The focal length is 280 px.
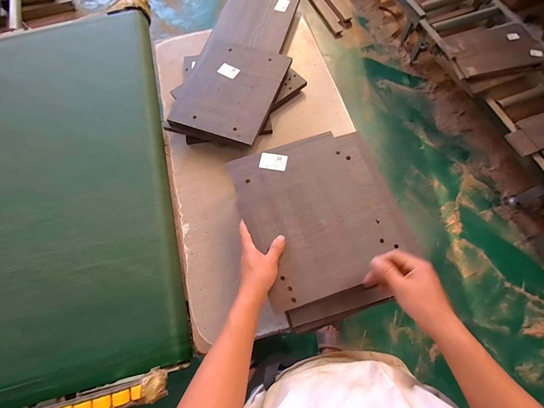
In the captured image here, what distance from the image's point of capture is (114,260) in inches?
26.42

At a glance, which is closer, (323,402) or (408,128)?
(323,402)

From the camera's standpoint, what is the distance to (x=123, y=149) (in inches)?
34.99

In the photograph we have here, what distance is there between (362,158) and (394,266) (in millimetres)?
286

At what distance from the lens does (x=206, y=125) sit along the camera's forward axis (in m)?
0.768

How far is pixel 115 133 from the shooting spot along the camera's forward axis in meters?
0.898

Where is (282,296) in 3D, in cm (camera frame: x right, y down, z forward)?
(2.1, 17.7, 52.9)

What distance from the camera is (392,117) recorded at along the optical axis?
69.61 inches

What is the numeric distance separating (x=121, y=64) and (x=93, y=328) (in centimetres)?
84.7

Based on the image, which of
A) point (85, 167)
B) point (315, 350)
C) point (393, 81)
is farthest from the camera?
point (393, 81)

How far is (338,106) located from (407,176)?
94.4 centimetres

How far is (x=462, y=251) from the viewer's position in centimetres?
142.8

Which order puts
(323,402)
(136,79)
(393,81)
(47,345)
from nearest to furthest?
(323,402)
(47,345)
(136,79)
(393,81)

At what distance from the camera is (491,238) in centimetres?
146.9

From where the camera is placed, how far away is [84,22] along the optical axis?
102.0 centimetres

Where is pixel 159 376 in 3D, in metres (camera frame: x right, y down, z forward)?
(-0.222, 0.342, 0.545)

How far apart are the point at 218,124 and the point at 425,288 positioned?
62.5 centimetres

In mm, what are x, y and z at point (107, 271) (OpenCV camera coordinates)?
(-391, 161, 655)

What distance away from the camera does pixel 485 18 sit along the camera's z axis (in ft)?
5.669

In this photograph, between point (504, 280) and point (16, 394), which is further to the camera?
point (504, 280)

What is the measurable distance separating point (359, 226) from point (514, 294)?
53.82 inches

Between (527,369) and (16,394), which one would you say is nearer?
(16,394)

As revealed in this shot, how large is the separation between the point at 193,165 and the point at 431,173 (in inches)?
58.22
